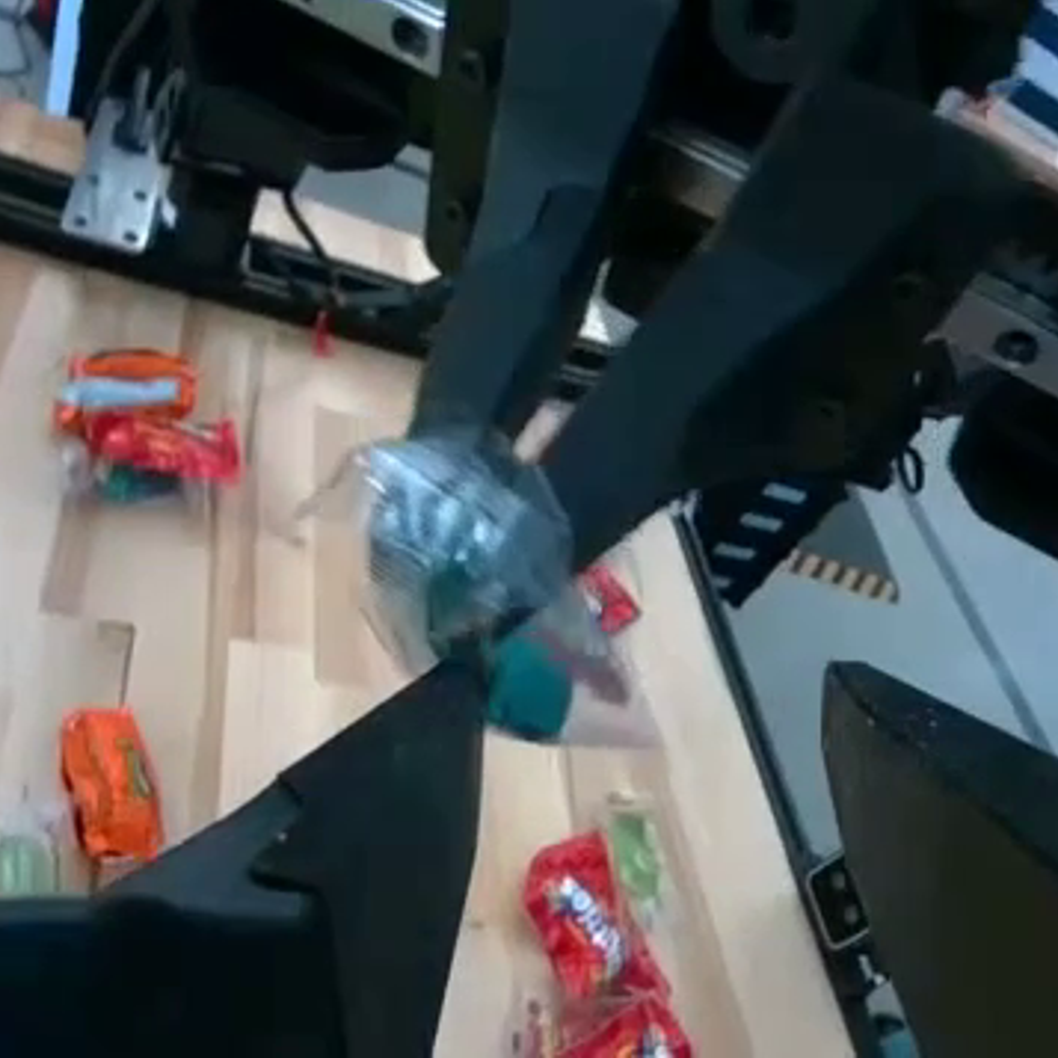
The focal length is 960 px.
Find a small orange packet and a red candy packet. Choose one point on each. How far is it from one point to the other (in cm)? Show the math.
Small orange packet: pixel (108, 780), depth: about 38.7 cm
Red candy packet: pixel (603, 964), depth: about 43.5 cm
Gap in the image plane: about 22.4 cm
Depth gap = 43.5 - 38.7 = 4.8 cm
Distance = sqrt(gap in the image plane^2 + depth gap^2) = sqrt(22.4^2 + 4.8^2) = 22.9 cm
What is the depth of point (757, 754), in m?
0.60
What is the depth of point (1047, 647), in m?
2.79
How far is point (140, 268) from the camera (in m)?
0.63
